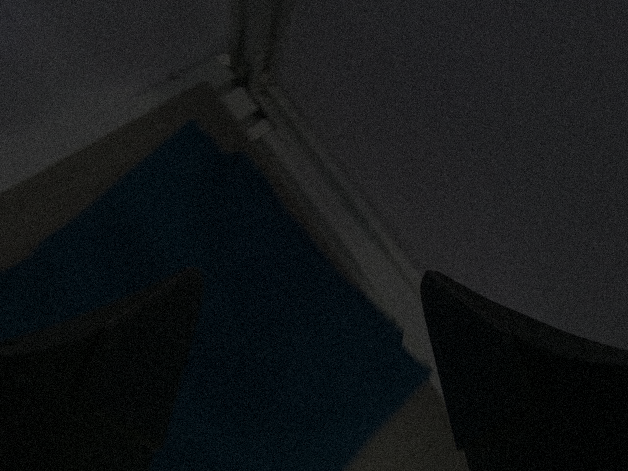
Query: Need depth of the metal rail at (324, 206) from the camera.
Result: Roughly 26.7 cm from the viewpoint.
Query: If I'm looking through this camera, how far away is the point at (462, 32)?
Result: Approximately 14.9 cm.
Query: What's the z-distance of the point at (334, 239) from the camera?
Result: 26.4 cm.
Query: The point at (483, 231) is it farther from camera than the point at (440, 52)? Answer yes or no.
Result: yes
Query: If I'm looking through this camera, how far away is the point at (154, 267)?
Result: About 23.3 cm from the camera.
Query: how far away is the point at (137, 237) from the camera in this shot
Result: It's about 23.2 cm away.
